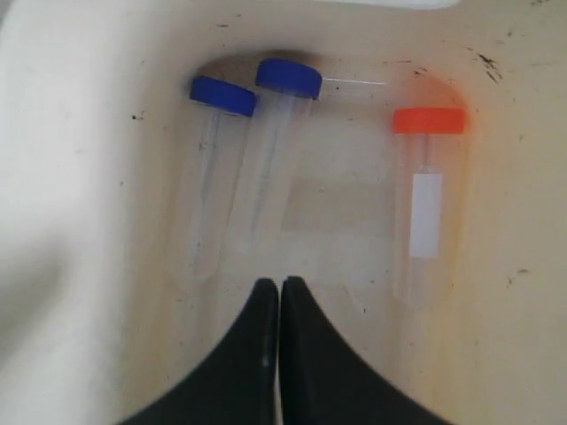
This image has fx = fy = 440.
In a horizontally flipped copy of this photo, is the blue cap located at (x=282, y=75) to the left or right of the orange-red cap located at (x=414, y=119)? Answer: right
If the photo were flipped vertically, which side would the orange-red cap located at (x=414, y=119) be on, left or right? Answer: right
